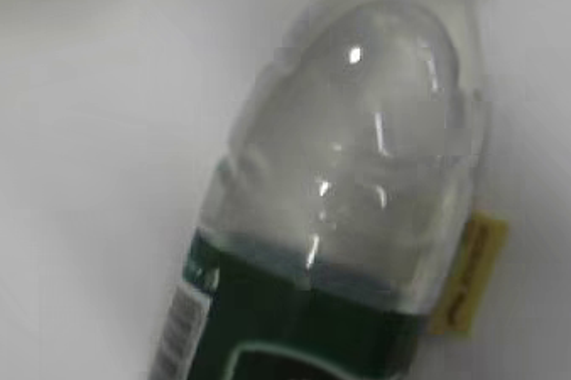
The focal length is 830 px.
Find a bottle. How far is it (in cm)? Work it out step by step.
Position in the image: (340, 198)
Edge pixels: (205, 201), (439, 285)
Apparent size = √((439 − 205)² + (285 − 201)²) = 249 px
Actual size ≈ 5.7 cm
Depth = focal length × actual size ÷ apparent size = 830 × 5.7 ÷ 249 = 19.0 cm
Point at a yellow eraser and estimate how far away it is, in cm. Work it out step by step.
Position in the image: (485, 232)
Edge pixels: (449, 332), (491, 218)
Apparent size = √((491 − 449)² + (332 − 218)²) = 121 px
Actual size ≈ 3.2 cm
Depth = focal length × actual size ÷ apparent size = 830 × 3.2 ÷ 121 = 22.0 cm
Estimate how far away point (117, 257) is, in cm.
23.2
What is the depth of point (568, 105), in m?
0.22
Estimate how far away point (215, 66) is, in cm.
22.4
